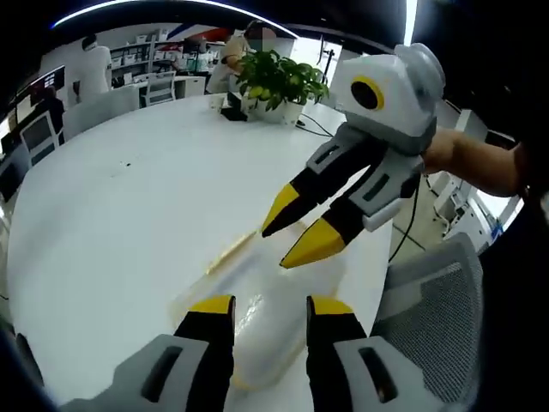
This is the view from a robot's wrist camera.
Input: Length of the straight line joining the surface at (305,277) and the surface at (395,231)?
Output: 2043 millimeters
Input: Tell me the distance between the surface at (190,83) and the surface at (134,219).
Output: 3231 millimeters
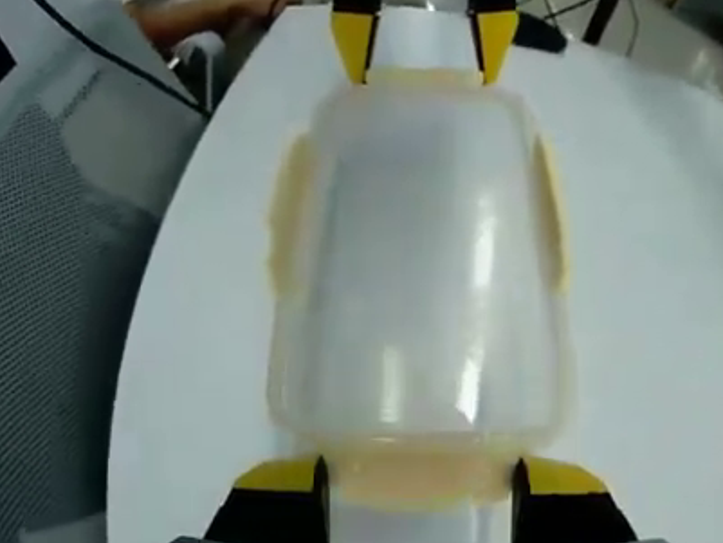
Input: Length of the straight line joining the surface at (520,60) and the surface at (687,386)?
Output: 381 millimeters
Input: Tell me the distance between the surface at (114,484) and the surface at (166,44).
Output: 685 millimeters
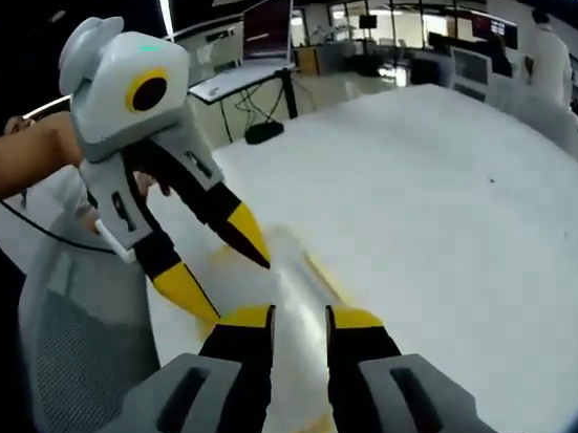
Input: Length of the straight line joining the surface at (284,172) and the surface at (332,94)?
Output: 3121 millimeters
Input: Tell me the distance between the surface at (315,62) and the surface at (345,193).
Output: 4726 millimeters
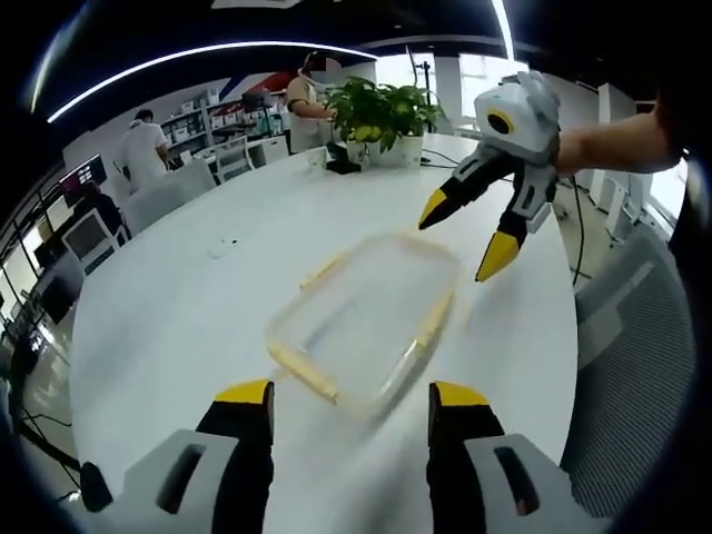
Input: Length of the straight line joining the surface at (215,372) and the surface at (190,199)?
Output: 894 millimeters
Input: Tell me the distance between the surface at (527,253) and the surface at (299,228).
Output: 415 millimeters
